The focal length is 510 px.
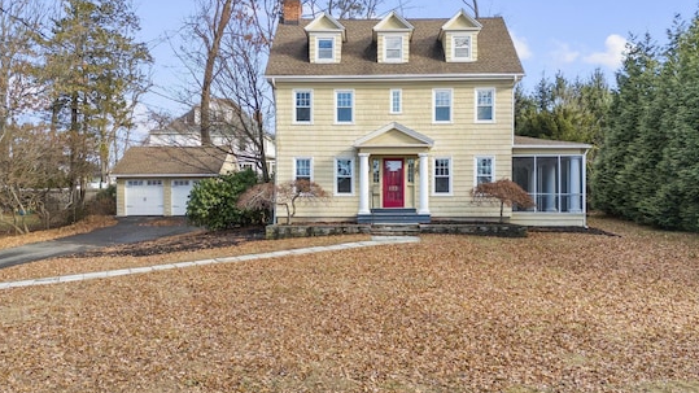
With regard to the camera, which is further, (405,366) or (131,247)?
(131,247)

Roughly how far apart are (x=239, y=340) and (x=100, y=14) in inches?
1150

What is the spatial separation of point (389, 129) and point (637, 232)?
30.5 feet

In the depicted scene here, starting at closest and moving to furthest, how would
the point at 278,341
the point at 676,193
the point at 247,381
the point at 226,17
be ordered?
1. the point at 247,381
2. the point at 278,341
3. the point at 676,193
4. the point at 226,17

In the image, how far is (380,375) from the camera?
503 cm

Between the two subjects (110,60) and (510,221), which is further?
(110,60)

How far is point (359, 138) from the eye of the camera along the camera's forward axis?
62.3 feet

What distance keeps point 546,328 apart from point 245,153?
21.6 metres

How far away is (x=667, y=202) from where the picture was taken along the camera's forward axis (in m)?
18.1

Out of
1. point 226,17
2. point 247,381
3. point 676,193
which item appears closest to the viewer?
point 247,381

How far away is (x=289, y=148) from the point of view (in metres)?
19.1

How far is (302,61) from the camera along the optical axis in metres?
19.6

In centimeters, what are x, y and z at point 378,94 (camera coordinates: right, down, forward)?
(106, -380, 1911)

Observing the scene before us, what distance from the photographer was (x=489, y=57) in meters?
19.4

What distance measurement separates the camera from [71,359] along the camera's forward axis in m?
5.82

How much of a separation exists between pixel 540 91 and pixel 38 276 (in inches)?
1298

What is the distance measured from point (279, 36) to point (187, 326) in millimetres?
16405

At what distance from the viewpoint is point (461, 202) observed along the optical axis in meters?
19.0

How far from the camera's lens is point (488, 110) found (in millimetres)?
18826

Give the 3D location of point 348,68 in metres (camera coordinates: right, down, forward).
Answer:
(-0.04, -4.78, 19.25)

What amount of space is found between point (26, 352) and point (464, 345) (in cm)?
523

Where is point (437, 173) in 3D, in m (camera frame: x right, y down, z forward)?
(3.28, -0.86, 19.05)

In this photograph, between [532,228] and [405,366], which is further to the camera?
[532,228]
